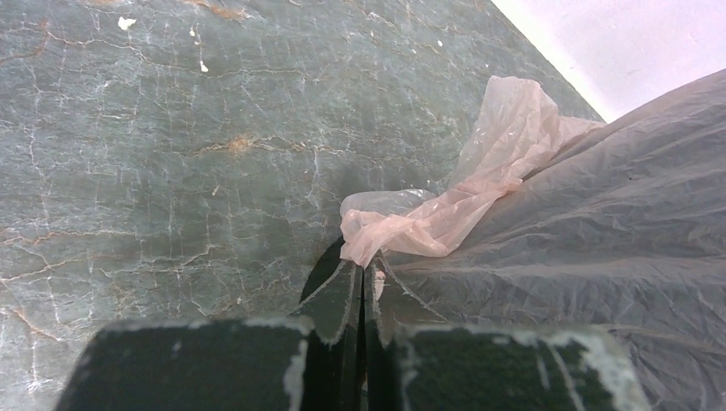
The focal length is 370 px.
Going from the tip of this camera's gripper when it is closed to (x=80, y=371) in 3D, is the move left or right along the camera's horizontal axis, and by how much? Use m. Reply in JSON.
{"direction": "left", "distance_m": 0.022}

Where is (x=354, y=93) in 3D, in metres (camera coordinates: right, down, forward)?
(-0.013, -0.101, 0.332)

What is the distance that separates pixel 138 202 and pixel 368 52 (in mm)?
243

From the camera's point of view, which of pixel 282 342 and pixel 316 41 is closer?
pixel 282 342

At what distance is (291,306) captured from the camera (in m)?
0.258

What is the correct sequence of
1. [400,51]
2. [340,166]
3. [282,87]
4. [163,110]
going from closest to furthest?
[163,110], [282,87], [340,166], [400,51]

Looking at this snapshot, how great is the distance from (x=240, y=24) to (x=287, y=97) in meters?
0.061

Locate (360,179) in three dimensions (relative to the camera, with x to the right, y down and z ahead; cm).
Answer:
(-0.7, -2.4, 31.8)

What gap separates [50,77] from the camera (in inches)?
7.65

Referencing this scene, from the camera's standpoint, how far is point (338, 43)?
1.088 feet

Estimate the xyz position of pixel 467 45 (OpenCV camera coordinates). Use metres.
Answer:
(0.127, -0.207, 0.474)

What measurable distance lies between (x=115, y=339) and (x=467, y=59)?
504 millimetres

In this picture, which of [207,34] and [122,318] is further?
[207,34]

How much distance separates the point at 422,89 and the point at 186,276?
0.296 metres

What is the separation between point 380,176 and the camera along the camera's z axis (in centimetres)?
33.4

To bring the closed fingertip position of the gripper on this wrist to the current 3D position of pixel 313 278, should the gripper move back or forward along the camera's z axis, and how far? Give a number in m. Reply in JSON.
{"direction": "forward", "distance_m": 0.122}

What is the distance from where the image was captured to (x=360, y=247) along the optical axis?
13.3 centimetres

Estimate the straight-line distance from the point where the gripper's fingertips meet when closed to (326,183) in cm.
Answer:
15.4

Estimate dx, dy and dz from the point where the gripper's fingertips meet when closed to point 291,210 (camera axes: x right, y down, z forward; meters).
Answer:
(-0.055, -0.016, 0.122)

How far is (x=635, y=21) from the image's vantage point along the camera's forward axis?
0.589 m

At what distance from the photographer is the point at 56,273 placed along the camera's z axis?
0.596ft

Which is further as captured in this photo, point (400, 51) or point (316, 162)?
point (400, 51)

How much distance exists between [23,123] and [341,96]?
0.691ft

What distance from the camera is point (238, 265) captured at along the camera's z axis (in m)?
0.240

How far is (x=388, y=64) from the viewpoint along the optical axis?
0.369 metres

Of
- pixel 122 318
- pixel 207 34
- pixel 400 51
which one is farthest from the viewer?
pixel 400 51

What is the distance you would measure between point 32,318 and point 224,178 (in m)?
0.119
